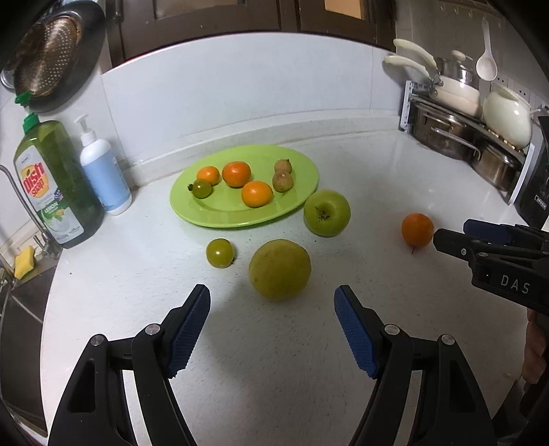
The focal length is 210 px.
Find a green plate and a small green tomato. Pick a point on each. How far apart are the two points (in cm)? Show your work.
Green plate: pixel (213, 220), depth: about 23.1 cm
Small green tomato: pixel (220, 253), depth: about 19.3 cm
Difference across the image: about 3.8 cm
Depth difference = 23.1 - 19.3 = 3.8 cm
Total distance = sqrt(difference across the image^2 + depth difference^2) = sqrt(3.8^2 + 3.8^2) = 5.4 cm
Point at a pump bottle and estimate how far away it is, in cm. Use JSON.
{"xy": [103, 172], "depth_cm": 23.7}
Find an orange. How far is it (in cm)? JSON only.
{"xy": [417, 229], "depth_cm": 18.3}
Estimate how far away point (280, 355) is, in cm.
14.3
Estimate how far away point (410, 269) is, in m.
0.183
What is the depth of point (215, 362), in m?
0.140
